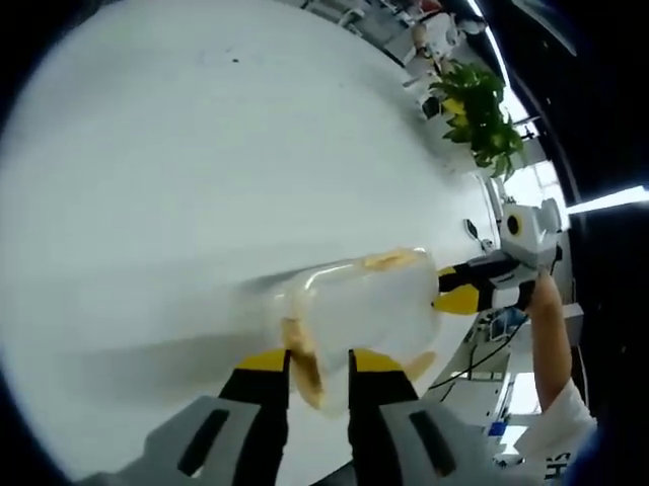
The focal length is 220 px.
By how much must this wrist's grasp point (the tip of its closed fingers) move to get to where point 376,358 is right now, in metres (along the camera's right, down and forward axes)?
(0.032, 0.006, -0.025)

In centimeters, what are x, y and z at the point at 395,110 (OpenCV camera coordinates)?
(19.3, -35.8, 43.5)

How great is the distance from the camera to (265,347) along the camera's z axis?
16.6 centimetres

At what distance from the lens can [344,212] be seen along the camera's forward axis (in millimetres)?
248

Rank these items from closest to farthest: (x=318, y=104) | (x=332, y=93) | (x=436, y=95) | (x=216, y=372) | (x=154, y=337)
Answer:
(x=154, y=337) < (x=216, y=372) < (x=318, y=104) < (x=332, y=93) < (x=436, y=95)

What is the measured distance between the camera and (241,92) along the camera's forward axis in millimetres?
194

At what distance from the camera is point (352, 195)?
26.3cm

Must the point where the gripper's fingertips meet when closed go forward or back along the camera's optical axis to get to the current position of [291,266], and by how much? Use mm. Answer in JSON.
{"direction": "forward", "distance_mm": 72}

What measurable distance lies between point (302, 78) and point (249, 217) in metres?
0.263

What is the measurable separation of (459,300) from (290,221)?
185mm

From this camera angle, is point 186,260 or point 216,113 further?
point 216,113

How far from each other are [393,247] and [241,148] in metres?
0.235

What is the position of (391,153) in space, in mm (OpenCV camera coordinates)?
(133, -182, 353)

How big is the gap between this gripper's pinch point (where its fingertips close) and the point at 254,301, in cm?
7.0

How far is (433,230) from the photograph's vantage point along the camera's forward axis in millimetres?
390

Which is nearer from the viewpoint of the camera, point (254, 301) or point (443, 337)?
point (254, 301)

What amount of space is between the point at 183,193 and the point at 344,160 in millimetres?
204

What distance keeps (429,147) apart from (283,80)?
0.463 metres

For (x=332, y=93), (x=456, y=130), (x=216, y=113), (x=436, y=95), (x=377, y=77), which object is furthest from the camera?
(x=436, y=95)

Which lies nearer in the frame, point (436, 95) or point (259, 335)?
point (259, 335)

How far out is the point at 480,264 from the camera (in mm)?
212

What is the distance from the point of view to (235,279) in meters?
0.164

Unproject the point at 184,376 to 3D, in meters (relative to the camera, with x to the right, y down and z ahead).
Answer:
(-0.107, 0.098, 0.121)

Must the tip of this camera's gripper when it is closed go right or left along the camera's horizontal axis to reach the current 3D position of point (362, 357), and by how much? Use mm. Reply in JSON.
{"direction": "right", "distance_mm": 25}

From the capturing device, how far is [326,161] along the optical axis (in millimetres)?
248

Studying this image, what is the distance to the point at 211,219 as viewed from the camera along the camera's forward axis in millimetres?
160

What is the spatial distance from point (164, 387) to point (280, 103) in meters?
0.327
